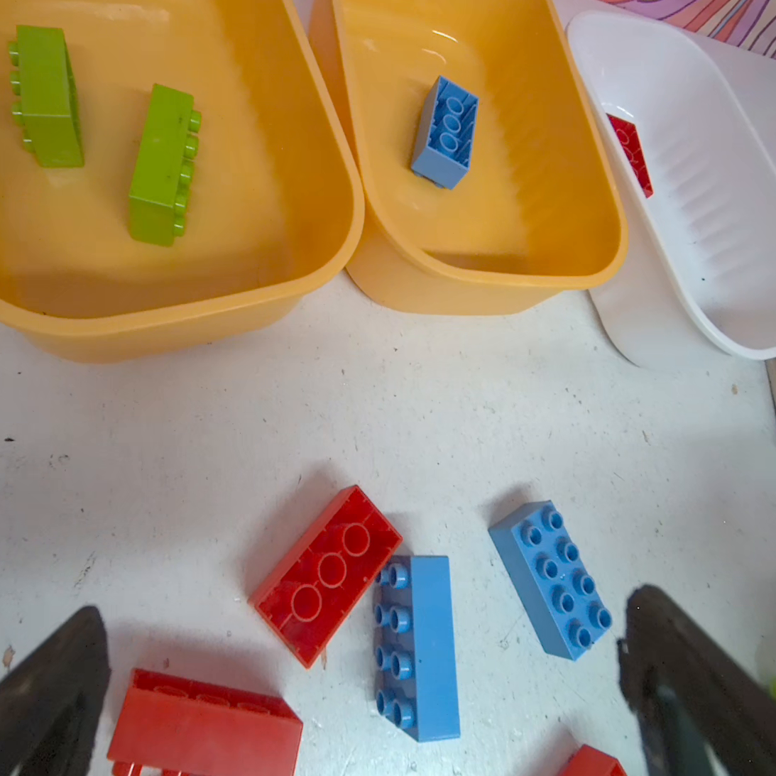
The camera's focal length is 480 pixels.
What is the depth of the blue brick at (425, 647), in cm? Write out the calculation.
Real size ≈ 3.5 cm
Edge pixels: (375, 651), (454, 646)
Size in pixels = √((454 - 375)² + (651 - 646)²) = 79 px
Depth = focal length × real size / size in pixels = 480 × 3.5 / 79 = 21.3 cm
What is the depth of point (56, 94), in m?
0.215
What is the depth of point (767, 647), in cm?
29.4
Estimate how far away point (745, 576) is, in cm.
30.6
